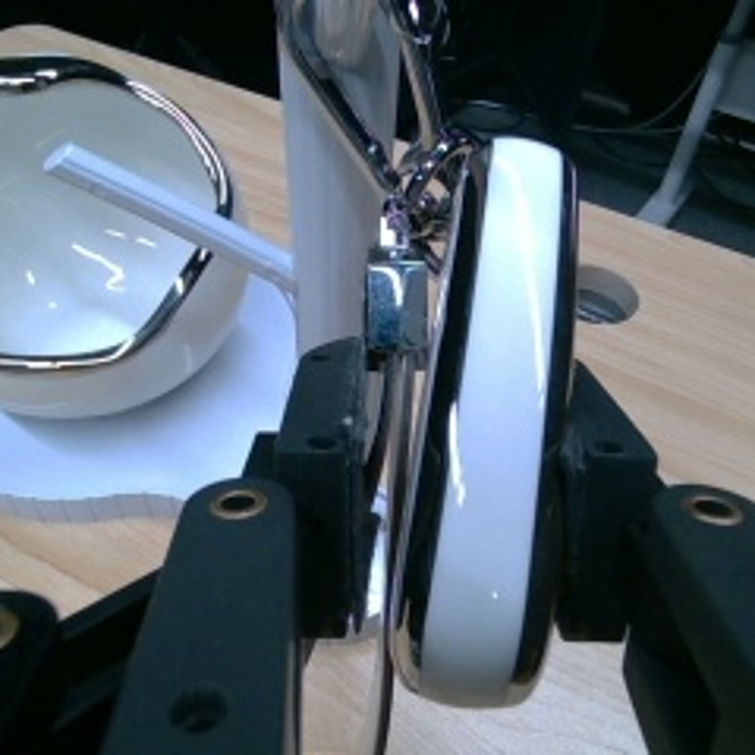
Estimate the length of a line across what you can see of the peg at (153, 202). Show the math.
Real size ≈ 5.0 cm
Endpoints: (50, 151), (292, 272)
Size in the image = √((292 - 50)² + (272 - 151)²) = 271 px
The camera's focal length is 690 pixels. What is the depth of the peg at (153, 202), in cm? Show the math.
Depth = focal length × real size / size in the image = 690 × 5.0 / 271 = 12.7 cm
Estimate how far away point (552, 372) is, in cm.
8.0
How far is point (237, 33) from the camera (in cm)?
150.2
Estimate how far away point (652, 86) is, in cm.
179.6
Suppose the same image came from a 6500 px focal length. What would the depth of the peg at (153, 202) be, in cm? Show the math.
Depth = focal length × real size / size in the image = 6500 × 5.0 / 271 = 119.9 cm
